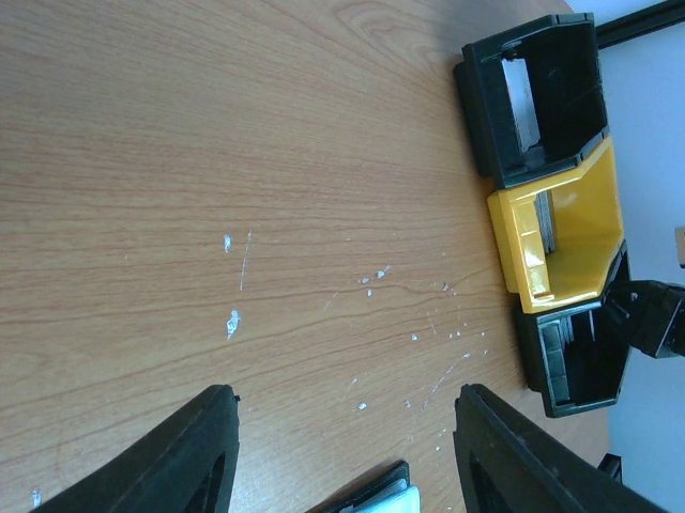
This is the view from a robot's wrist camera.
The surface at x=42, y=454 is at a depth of 14 cm.
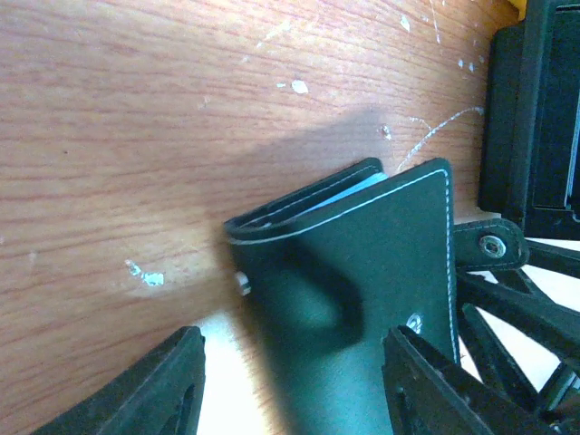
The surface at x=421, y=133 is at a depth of 16 cm.
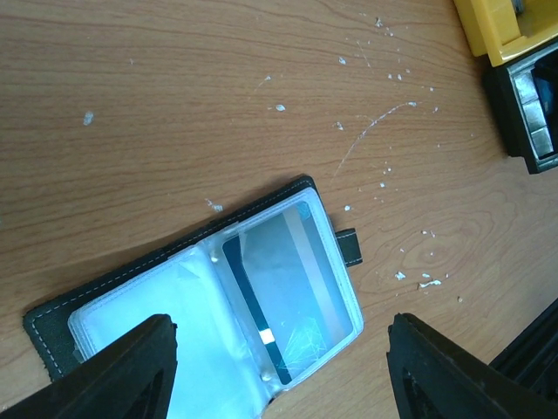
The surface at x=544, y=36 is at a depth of 29 cm.
